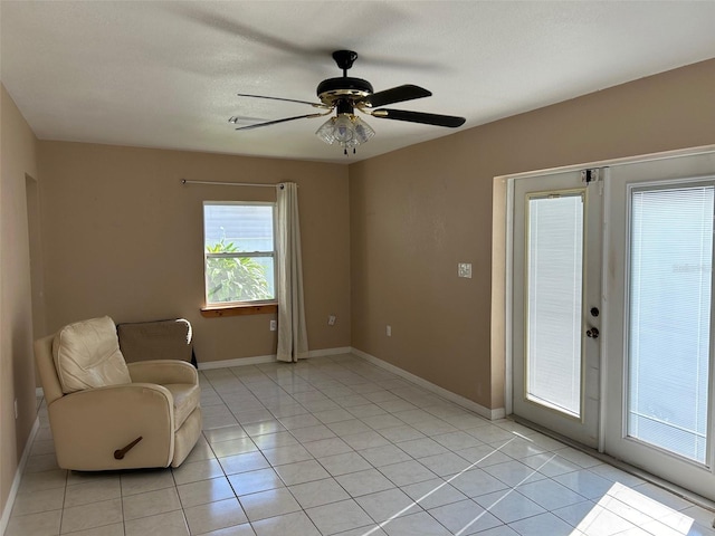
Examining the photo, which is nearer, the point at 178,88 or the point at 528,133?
the point at 178,88

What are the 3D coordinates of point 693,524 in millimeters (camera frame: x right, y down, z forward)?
(1739, 1328, 2705)

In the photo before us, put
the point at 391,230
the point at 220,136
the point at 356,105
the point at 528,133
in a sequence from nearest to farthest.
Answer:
the point at 356,105 → the point at 528,133 → the point at 220,136 → the point at 391,230

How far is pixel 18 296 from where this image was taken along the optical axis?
3508 millimetres

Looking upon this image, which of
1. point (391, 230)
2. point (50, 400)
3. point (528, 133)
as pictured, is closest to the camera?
point (50, 400)

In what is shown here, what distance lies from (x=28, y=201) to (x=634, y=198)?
5.01 metres

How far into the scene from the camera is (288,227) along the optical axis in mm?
6102

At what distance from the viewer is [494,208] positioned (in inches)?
165

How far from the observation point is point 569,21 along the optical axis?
2254mm

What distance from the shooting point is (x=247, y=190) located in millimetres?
5973

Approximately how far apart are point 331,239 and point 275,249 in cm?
73

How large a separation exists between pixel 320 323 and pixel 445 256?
2262 millimetres

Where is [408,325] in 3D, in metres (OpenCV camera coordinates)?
(0.53, 0.60, 5.42)

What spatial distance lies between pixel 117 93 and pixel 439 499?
3185mm

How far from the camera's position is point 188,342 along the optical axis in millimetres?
5465

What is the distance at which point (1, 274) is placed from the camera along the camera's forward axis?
9.52 ft

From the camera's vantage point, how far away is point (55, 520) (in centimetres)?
278

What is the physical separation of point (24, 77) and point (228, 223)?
9.94 ft

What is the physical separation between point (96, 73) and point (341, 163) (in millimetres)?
3809

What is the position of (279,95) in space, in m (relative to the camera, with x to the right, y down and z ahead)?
(-0.50, -1.12, 3.39)

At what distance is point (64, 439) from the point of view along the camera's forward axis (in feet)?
10.5

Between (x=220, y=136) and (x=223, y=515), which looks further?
(x=220, y=136)
